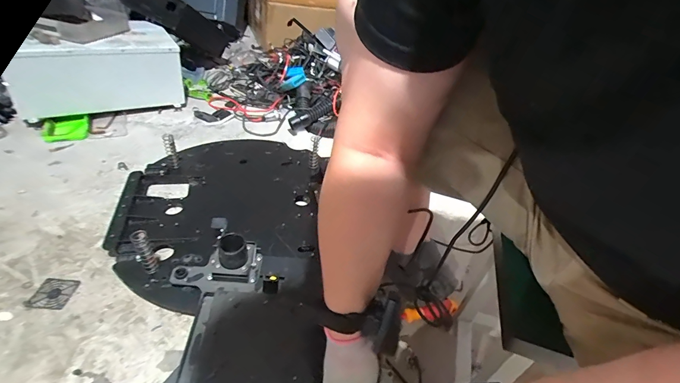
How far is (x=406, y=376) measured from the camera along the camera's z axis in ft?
2.09

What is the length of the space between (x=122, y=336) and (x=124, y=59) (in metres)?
0.79

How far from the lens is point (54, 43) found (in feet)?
2.87

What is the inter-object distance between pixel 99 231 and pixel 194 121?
507 millimetres

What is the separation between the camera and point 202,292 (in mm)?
634

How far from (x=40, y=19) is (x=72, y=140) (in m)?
0.30

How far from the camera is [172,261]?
2.254ft

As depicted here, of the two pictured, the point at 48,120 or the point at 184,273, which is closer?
the point at 184,273

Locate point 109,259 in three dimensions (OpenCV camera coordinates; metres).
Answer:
(-0.450, 0.133, 0.688)

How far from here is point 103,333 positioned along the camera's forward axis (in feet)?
1.93

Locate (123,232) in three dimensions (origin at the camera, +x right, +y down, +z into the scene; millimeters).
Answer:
(-442, 83, 719)

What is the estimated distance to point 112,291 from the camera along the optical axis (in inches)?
25.52

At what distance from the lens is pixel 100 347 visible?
57.1cm

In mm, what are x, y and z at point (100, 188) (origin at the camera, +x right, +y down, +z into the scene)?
(-576, -8, 848)

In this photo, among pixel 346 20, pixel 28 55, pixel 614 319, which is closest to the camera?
pixel 614 319

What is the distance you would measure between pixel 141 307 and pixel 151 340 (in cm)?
7.1

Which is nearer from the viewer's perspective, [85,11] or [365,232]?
[365,232]

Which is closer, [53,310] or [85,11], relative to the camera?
[53,310]

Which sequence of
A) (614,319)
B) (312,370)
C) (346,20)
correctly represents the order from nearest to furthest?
(614,319) < (346,20) < (312,370)

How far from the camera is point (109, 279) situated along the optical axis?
664 mm

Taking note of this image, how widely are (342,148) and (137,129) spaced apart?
0.92m

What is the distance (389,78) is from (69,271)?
711 mm

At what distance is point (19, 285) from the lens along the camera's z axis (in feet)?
2.06
